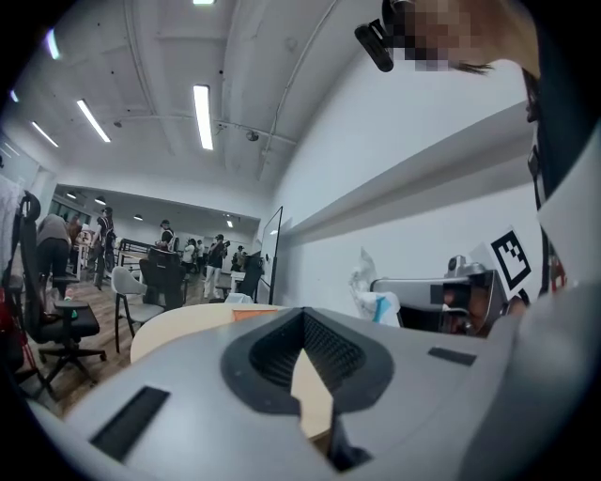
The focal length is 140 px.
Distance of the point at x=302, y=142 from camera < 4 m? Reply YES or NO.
YES
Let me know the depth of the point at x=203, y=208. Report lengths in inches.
That's 112.6 in.
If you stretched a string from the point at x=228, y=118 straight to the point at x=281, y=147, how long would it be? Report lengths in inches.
roughly 40.3 in
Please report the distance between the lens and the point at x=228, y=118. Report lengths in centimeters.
Looks like 172.8 cm.
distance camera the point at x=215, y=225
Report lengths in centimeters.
Depth: 457.5 cm.
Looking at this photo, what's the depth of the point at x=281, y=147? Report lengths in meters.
2.263 m.
